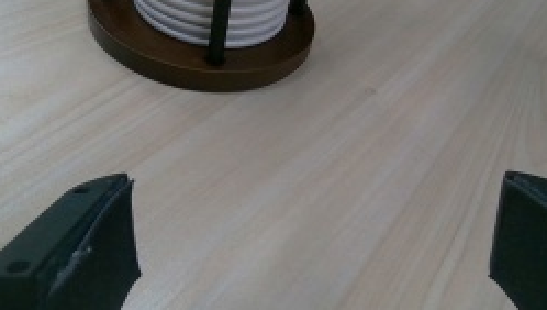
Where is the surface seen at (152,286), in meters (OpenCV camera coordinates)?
(-0.035, 0.038, 0.137)

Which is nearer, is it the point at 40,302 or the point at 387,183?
the point at 40,302

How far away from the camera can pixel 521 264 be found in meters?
0.087

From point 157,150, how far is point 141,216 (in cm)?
3.0

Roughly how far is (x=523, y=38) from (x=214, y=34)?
9.01 inches

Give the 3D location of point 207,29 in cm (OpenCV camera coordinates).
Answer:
(-2.7, -5.2, 19.9)

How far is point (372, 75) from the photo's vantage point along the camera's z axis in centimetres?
24.3

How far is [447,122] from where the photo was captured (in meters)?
0.229

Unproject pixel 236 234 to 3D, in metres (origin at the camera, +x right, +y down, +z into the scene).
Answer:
(-0.012, 0.026, 0.156)

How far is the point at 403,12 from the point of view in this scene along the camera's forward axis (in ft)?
0.990

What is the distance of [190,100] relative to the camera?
0.647 ft

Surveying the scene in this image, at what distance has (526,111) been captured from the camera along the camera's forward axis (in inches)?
9.96

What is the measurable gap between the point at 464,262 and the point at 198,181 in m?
0.099

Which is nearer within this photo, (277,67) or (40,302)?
(40,302)

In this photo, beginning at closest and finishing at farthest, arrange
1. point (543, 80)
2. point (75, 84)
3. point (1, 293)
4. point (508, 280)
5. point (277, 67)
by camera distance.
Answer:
point (1, 293), point (508, 280), point (75, 84), point (277, 67), point (543, 80)

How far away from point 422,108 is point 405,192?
2.39 inches

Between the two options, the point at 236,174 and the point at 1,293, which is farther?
the point at 236,174

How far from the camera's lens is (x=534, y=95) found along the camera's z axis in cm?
26.7

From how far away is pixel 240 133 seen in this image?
7.49 inches

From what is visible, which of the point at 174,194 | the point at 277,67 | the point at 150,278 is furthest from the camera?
the point at 277,67

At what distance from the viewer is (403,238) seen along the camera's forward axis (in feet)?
0.562

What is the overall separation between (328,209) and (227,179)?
38 mm

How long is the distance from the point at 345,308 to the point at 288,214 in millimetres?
38
